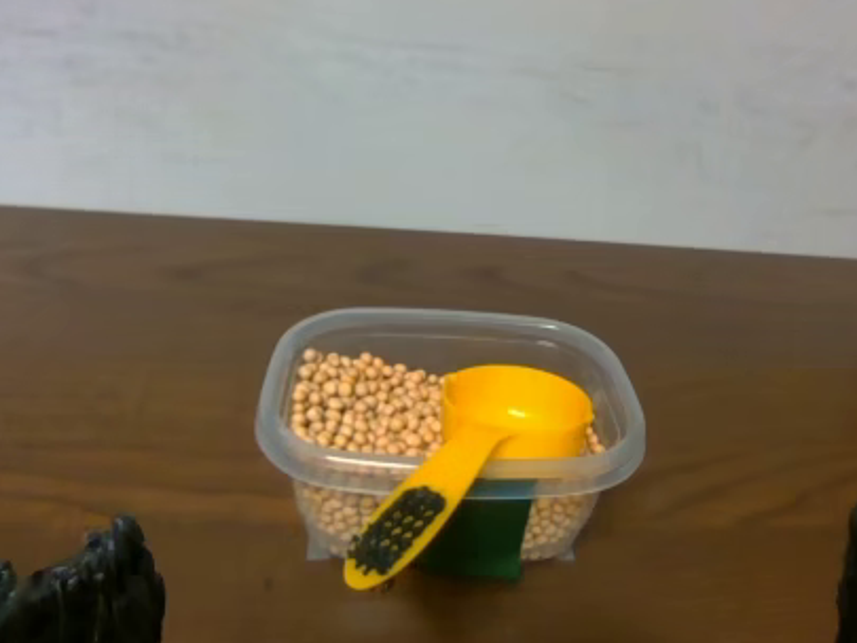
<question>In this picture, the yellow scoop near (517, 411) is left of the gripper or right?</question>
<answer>Right</answer>
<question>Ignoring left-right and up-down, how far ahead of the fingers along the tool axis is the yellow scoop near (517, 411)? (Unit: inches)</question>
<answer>About 7.6 inches</answer>
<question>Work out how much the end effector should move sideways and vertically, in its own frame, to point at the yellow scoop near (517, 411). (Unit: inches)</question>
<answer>0.5 inches right; 3.2 inches down</answer>
